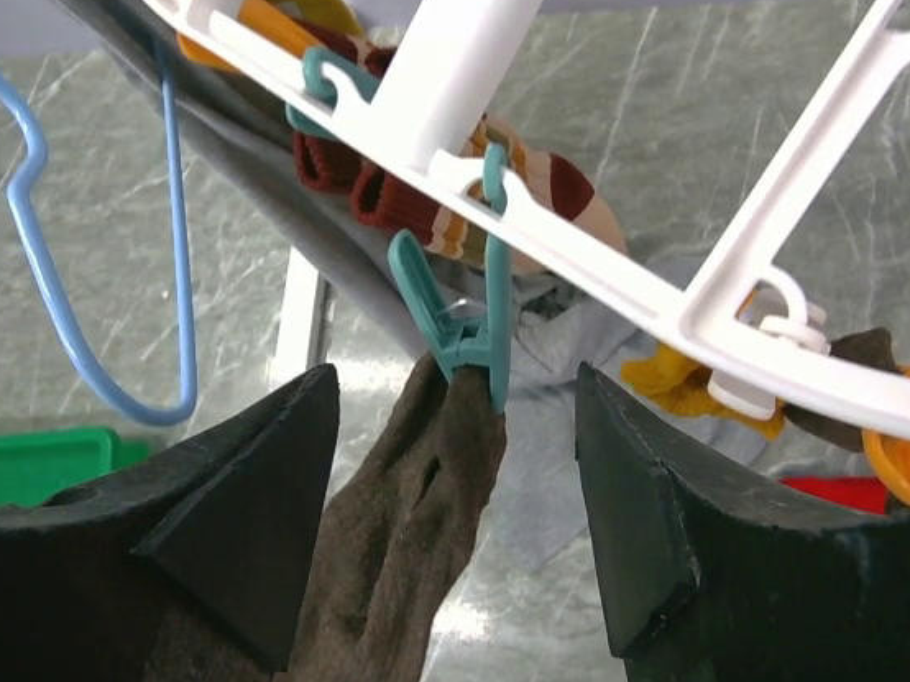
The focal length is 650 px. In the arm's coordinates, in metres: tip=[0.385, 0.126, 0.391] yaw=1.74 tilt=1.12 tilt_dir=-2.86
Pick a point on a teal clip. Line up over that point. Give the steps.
Teal clip: at (460, 341)
Where the gripper would land: (485, 393)
Error right in the image ≈ -0.006 m
Error up in the image ≈ 0.014 m
Image right, in the arm's axes = (cos(yaw), sin(yaw)) = (cos(1.74), sin(1.74)) = (-0.168, 0.986)
Image up, in the arm's axes = (-sin(yaw), cos(yaw)) = (-0.986, -0.168)
Move = error right · image right + error up · image up = -0.006 · (-0.168, 0.986) + 0.014 · (-0.986, -0.168) = (-0.013, -0.008) m
Goal = tip + move = (0.385, 0.126) + (-0.013, -0.008) = (0.372, 0.118) m
Distance to move = √((-0.013)² + (-0.008)²) = 0.015 m
Lined up before moving (within 0.02 m)? 0.015 < 0.02, so yes
